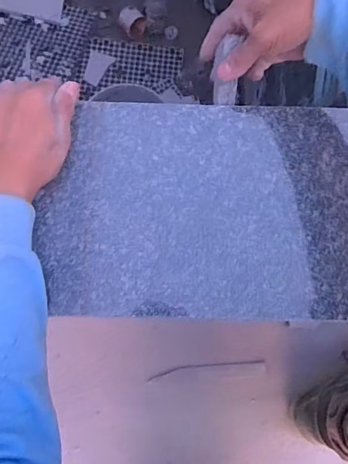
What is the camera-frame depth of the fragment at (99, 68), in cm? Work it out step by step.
Opposite edges: (103, 53), (92, 85)
Actual span across the view ~ 13.3 cm
Span in pixels = sqrt((103 - 92)**2 + (85 - 53)**2) = 34 px
Focal length ~ 400 px
Distance from the camera = focal length * actual span / span in pixels = 400 * 13.3 / 34 = 156.5 cm
